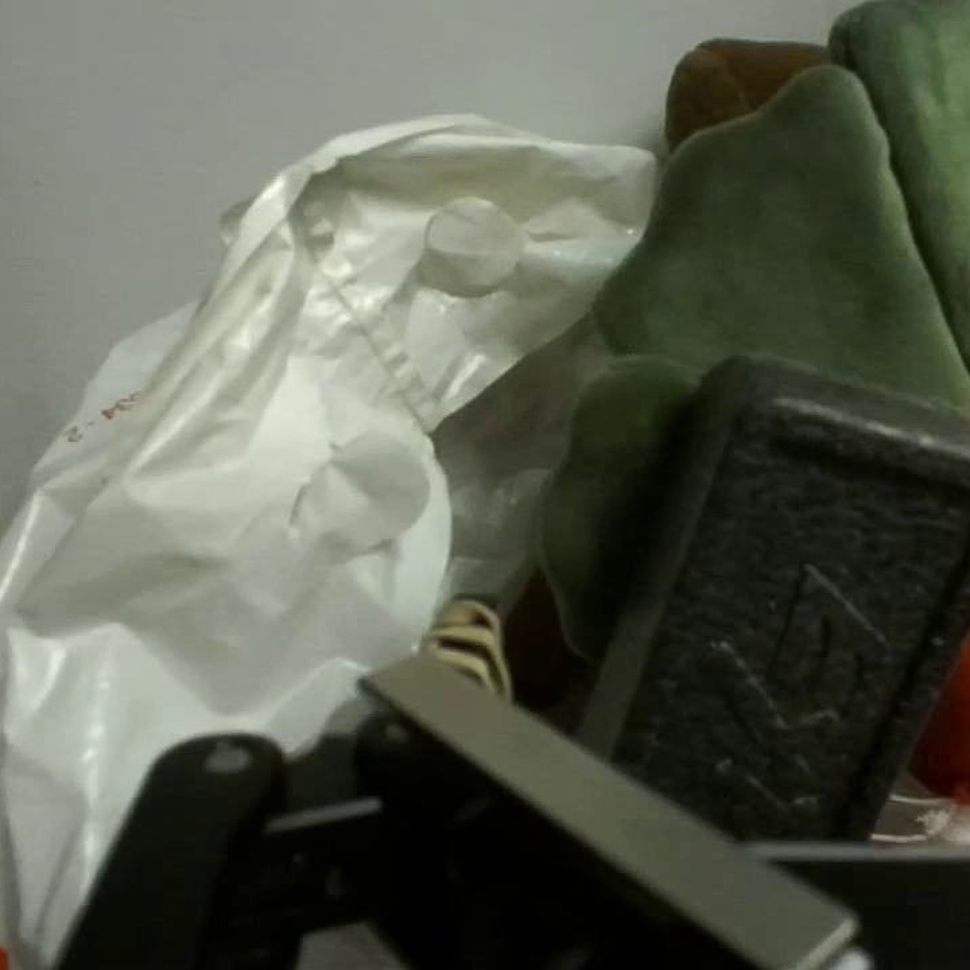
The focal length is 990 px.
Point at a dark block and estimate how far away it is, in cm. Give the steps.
Location: (845, 507)
Edge pixels: (647, 557), (952, 662)
Size in the image = √((952 − 647)² + (662 − 557)²) = 323 px
True size ≈ 5.0 cm
Depth = focal length × true size ÷ size in the image = 990 × 5.0 ÷ 323 = 15.3 cm
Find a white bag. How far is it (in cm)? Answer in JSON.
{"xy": [365, 341], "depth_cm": 19.8}
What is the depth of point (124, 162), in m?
0.264
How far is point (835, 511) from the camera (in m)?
0.147
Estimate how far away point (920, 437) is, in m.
0.146
